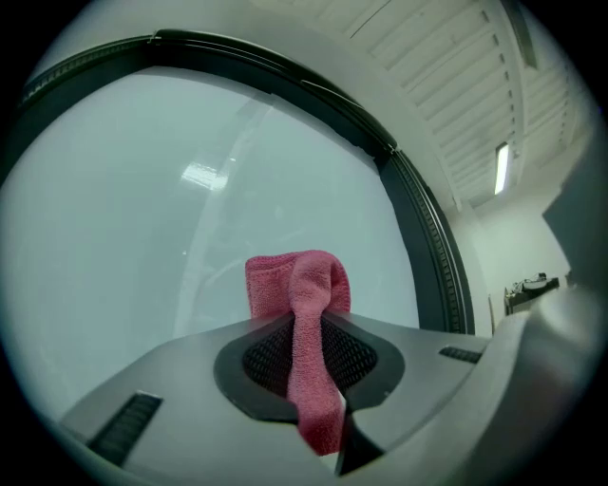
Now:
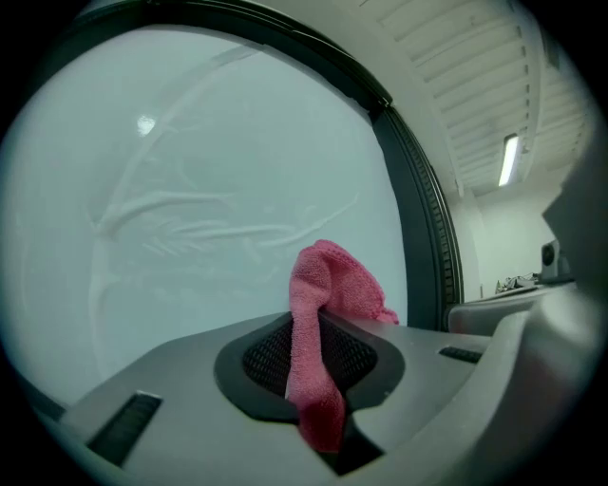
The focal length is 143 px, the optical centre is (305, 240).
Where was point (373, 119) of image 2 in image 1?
[380, 166]
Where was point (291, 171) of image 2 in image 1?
hidden
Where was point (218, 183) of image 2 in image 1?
hidden
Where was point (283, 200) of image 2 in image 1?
hidden
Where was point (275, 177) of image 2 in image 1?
hidden
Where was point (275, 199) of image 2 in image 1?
hidden
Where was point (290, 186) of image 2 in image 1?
hidden
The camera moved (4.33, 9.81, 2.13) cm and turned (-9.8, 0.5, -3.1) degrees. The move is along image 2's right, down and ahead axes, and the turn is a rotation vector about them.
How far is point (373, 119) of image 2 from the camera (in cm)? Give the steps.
Same point in image 1: (380, 166)
Lens distortion: too large to triangulate
Depth ≈ 37.7 cm
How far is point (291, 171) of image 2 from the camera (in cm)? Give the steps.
Same point in image 1: hidden, so can't triangulate
Depth ≈ 14.1 cm
